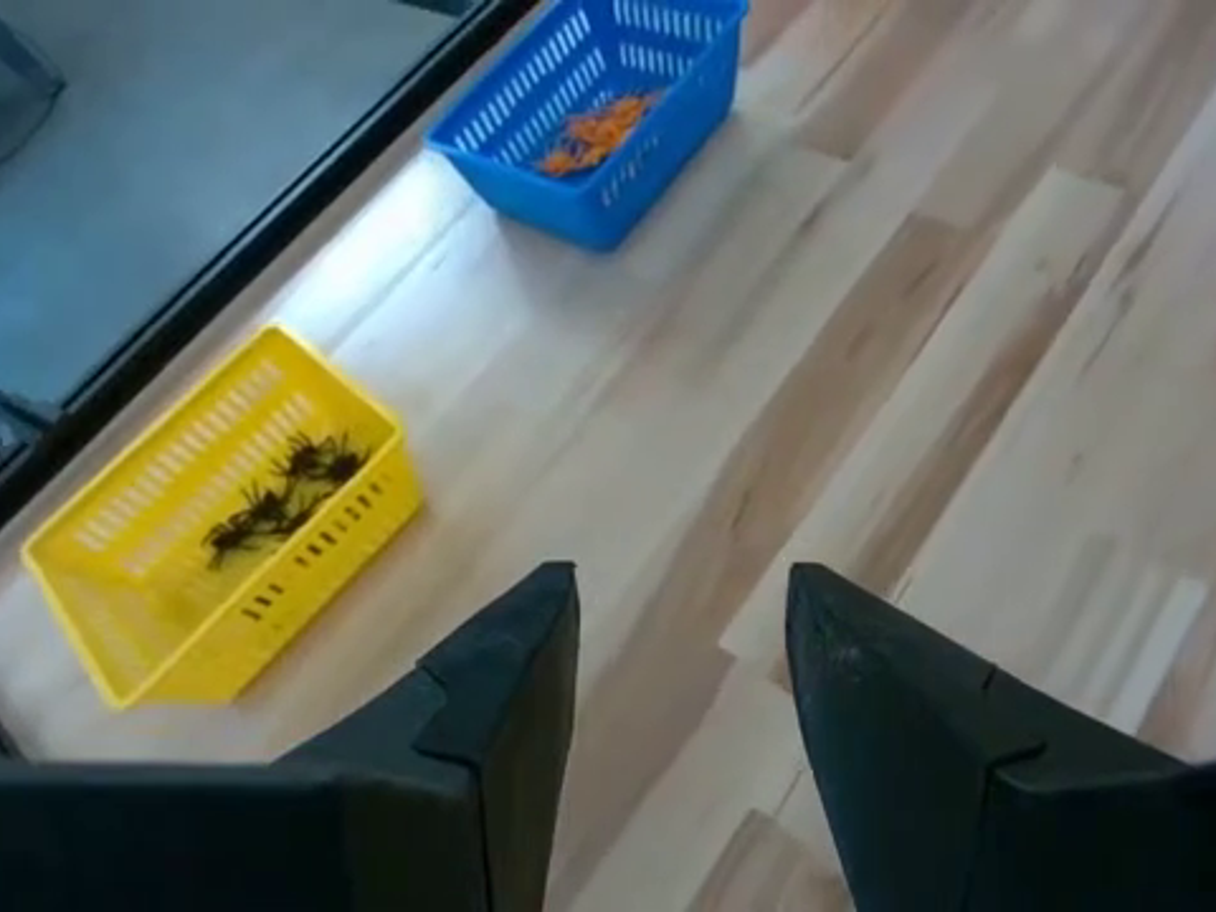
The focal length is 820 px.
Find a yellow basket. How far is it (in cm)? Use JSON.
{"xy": [135, 596], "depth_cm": 38.8}
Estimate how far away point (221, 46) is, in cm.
243.5
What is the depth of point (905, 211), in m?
0.399
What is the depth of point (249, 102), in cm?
223.8
